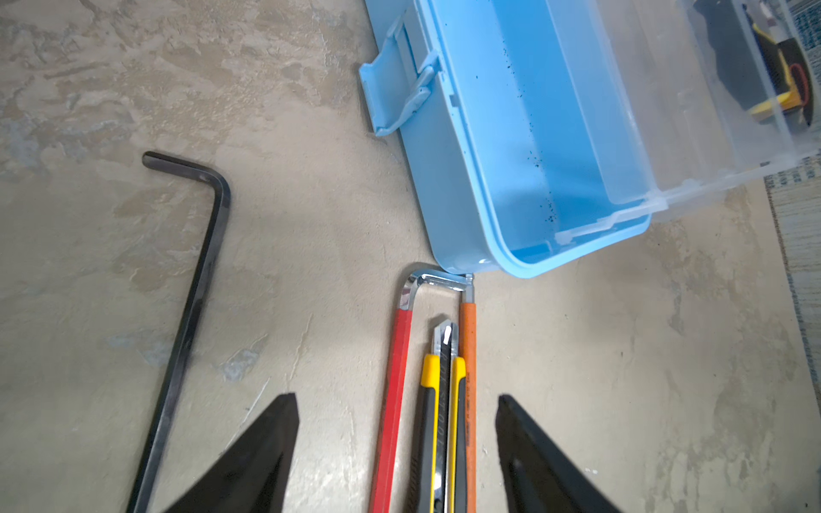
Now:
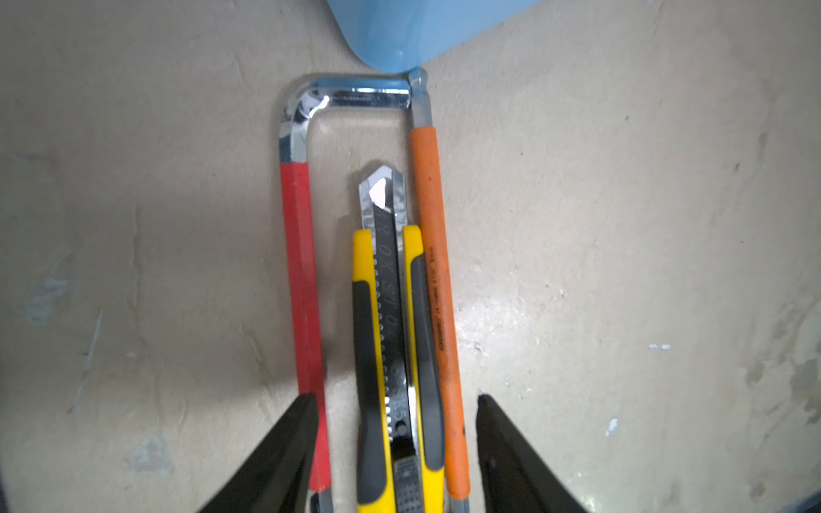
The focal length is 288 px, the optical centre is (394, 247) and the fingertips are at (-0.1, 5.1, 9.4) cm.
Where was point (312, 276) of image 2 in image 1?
[402, 378]
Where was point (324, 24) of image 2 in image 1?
[425, 241]
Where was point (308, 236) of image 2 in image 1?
[405, 352]
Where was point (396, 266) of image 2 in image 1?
[448, 381]
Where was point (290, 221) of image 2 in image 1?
[396, 341]
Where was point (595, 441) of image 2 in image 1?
out of view
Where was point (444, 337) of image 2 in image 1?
[470, 436]
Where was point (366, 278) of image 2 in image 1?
[434, 385]
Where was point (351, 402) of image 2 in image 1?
[408, 467]
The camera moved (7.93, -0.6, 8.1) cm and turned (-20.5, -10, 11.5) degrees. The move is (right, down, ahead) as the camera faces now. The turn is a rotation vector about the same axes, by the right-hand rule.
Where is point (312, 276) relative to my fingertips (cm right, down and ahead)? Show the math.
Match in image 1: (402, 378)
Lens distortion: small
With the camera's turn undone = (402, 378) rotated by (20.5, 10, -11.5) degrees = (465, 260)
Disparity in x = 465 - 312 = 153 px
Pixels from centre = 465 - 394 = 71 px
Depth = (focal length · move right - pixels from centre · move ahead) / disparity = (288 · 7.93 - 71 · 8.1) / 153 = (2283.84 - 575.1) / 153 = 1708.74 / 153 = 11.2 cm
Right of the camera = (x - centre x) · depth / focal length = (312 - 394) · 11.2 / 288 = -3.2 cm
Down from the camera = (y - centre y) · depth / focal length = (276 - 247) · 11.2 / 288 = 1.1 cm
Offset = (right, down, depth) - fingertips = (-3.2, 1.1, 11.2) - (-0.1, 5.1, 9.4) = (-3.1, -4.0, 1.8) cm
Would closing now pinch that exact spot? no
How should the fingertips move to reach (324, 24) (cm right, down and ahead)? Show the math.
Match in image 1: (425, 241)
Lens distortion: small
With the camera's turn undone = (425, 241) rotated by (20.5, 10, -11.5) degrees = (469, 118)
Disparity in x = 469 - 324 = 145 px
Pixels from centre = 469 - 394 = 75 px
Depth = (focal length · move right - pixels from centre · move ahead) / disparity = (288 · 7.93 - 75 · 8.1) / 145 = (2283.84 - 607.5) / 145 = 1676.34 / 145 = 11.6 cm
Right of the camera ≈ -2.8 cm
Down from the camera ≈ -8.5 cm
Offset = (right, down, depth) - fingertips = (-2.8, -8.5, 11.6) - (-0.1, 5.1, 9.4) = (-2.7, -13.6, 2.2) cm
Would closing now pinch that exact spot? no
